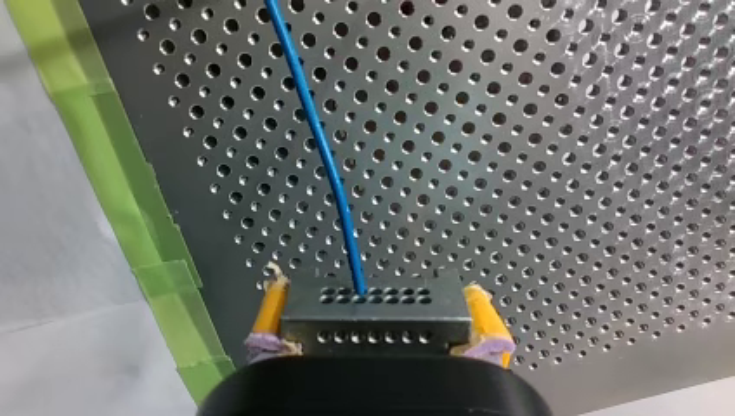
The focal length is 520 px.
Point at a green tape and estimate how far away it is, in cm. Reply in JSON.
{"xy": [49, 19], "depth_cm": 28.6}
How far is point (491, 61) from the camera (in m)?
0.31
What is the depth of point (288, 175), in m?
0.33
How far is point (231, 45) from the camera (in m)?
0.30
